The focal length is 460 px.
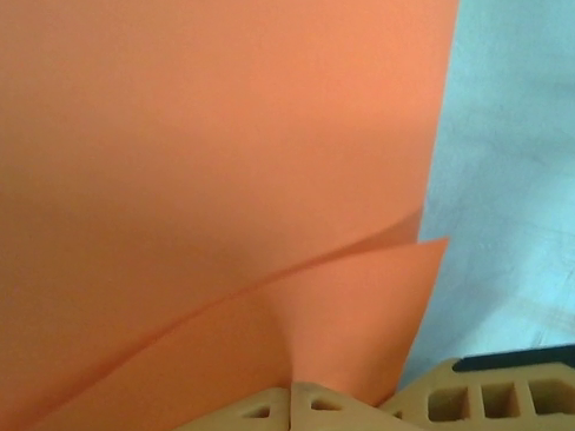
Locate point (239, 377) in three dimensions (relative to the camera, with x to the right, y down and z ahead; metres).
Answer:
(-0.008, 0.028, 0.077)

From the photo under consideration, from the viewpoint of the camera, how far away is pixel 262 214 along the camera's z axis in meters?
0.075

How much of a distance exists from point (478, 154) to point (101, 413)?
11.6 centimetres

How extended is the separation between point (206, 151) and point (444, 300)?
0.104 m

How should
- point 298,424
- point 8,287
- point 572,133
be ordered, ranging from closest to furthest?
point 8,287, point 298,424, point 572,133

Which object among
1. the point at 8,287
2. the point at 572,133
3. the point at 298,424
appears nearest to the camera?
the point at 8,287

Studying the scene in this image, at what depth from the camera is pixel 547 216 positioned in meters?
0.202

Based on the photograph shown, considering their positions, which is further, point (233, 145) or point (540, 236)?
point (540, 236)

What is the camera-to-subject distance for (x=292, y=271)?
83mm

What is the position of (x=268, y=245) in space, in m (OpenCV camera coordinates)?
(-0.003, 0.005, 0.077)

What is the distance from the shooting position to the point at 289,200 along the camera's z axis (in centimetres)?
7.8

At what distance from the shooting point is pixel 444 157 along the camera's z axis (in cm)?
11.6

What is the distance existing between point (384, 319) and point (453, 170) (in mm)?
45

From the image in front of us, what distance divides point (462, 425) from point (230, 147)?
0.086m

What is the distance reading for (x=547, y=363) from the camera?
11.3 cm

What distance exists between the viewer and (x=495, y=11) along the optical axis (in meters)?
0.116

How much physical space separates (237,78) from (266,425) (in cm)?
5.4

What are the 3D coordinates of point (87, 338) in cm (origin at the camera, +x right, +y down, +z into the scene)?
(-2.5, 1.5, 5.7)

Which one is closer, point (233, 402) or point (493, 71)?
point (233, 402)

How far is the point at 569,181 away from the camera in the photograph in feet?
0.705

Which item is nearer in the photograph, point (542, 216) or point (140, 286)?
point (140, 286)

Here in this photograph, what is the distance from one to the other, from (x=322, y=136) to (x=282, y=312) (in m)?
0.032

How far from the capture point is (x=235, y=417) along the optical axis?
0.246 feet
